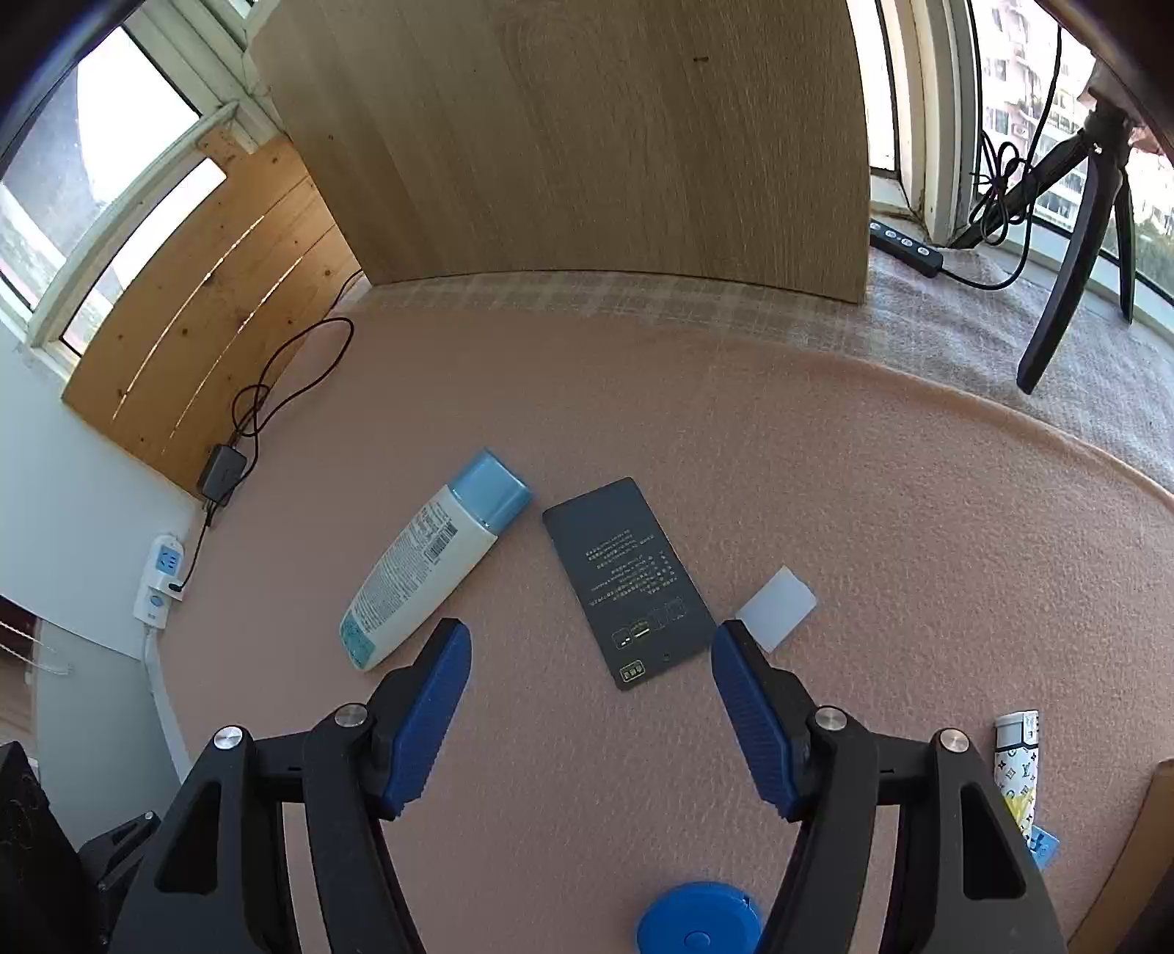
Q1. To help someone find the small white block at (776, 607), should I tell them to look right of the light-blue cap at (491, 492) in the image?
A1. yes

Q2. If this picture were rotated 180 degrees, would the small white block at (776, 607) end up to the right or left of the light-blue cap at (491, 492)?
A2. left

